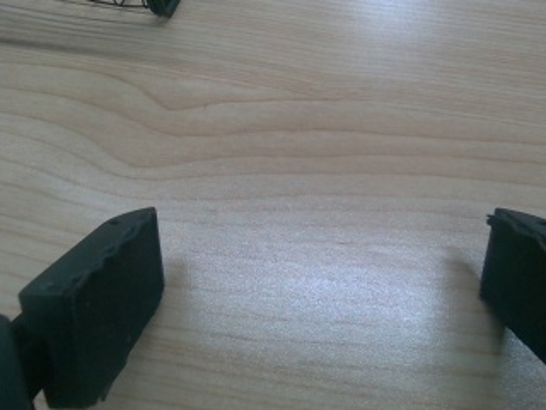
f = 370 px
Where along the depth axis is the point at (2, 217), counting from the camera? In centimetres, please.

11.5 centimetres

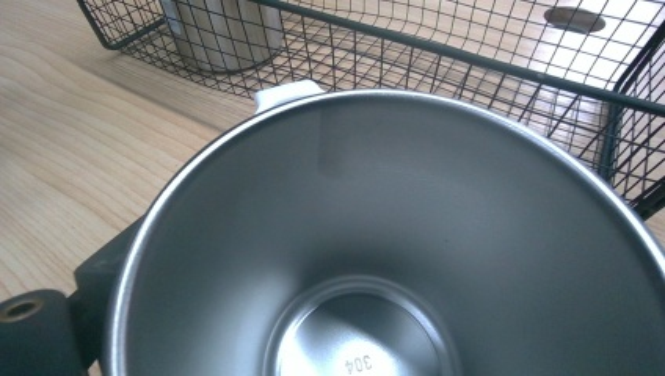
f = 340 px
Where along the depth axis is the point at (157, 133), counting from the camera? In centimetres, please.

22.7 centimetres

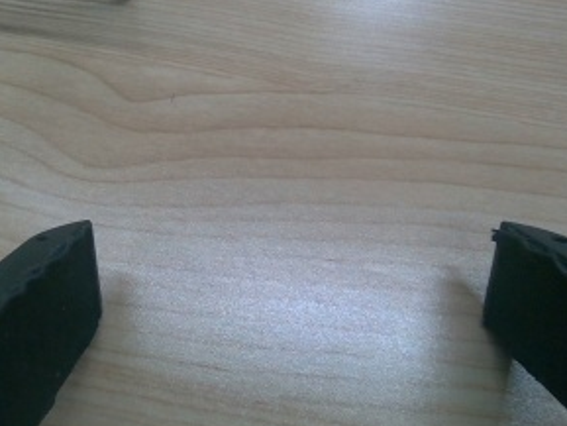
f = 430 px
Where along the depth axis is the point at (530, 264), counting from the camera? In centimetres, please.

7.6 centimetres

